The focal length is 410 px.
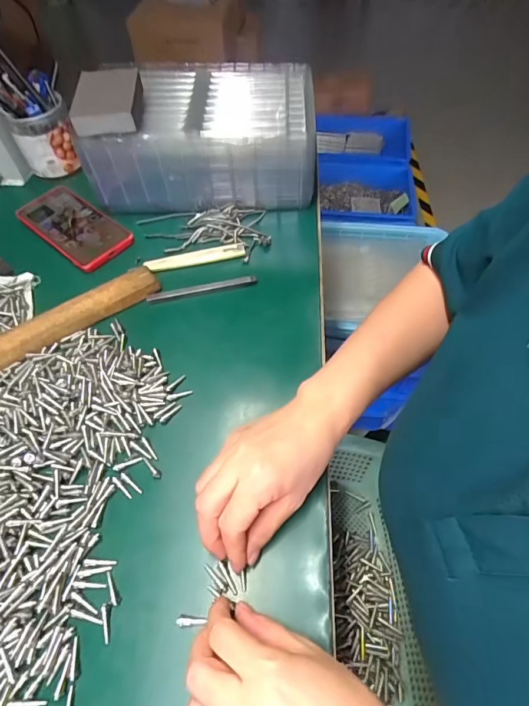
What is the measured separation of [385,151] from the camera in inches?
62.70

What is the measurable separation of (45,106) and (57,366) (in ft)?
1.191

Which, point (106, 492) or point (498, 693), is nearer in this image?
point (498, 693)

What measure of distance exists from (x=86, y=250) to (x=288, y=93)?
0.322 meters

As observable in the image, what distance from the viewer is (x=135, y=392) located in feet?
1.271

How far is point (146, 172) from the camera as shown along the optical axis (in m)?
0.483

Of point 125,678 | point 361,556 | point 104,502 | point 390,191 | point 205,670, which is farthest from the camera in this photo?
point 390,191

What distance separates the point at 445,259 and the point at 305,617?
298mm

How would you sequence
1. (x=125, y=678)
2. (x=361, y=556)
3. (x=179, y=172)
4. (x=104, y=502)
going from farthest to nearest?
(x=179, y=172) > (x=361, y=556) > (x=104, y=502) > (x=125, y=678)

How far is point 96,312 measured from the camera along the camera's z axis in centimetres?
43.7

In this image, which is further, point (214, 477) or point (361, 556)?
point (361, 556)

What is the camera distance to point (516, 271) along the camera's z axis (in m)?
0.228

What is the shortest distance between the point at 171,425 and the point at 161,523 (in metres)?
0.084

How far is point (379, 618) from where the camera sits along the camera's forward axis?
1.304 feet

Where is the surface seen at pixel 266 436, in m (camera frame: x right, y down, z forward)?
(0.002, 0.062, 0.303)

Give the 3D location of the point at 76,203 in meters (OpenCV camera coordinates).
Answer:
(-0.245, -0.196, 0.535)

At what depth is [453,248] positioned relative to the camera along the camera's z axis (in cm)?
33.5

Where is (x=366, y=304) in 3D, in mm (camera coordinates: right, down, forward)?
(197, -92, 787)

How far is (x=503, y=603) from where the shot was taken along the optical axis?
7.14 inches

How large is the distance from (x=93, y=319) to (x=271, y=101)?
1.107 ft

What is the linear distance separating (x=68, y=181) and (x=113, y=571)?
20.32 inches

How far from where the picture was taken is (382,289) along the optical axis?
809 mm

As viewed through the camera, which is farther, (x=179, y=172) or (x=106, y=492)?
(x=179, y=172)
